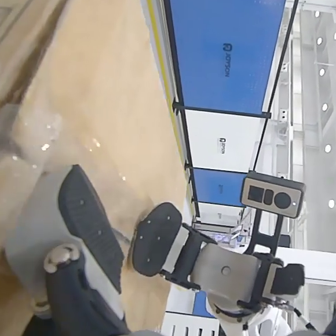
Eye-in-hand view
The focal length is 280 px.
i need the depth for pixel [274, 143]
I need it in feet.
25.2

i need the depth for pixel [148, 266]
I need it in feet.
0.7

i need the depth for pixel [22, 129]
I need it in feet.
0.3

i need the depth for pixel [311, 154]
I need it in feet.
24.9

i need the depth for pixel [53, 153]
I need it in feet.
0.4

